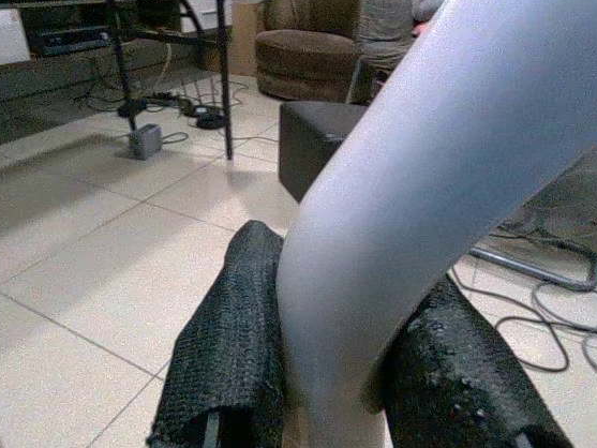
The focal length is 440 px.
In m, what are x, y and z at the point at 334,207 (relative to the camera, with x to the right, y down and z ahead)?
(0.005, -0.002, 0.061)

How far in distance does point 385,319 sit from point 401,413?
0.045ft

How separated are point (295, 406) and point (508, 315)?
40.49 inches

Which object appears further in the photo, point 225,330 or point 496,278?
point 496,278

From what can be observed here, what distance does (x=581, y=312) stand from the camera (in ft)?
3.269

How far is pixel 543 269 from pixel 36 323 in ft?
3.941

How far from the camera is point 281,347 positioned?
6.8 cm

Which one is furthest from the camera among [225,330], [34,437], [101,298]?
[101,298]

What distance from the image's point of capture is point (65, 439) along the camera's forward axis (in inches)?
27.33

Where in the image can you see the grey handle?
[421, 187]

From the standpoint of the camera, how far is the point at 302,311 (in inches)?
2.53

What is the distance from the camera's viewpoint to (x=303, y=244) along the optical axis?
6.4 cm

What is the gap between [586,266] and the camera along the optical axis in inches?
45.36

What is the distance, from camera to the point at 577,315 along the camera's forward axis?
98.6cm

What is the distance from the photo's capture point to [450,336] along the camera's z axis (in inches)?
2.34

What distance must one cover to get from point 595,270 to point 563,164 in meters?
1.279

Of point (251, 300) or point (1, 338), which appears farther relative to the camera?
point (1, 338)

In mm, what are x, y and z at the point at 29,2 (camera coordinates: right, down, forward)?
(-566, -465, 876)
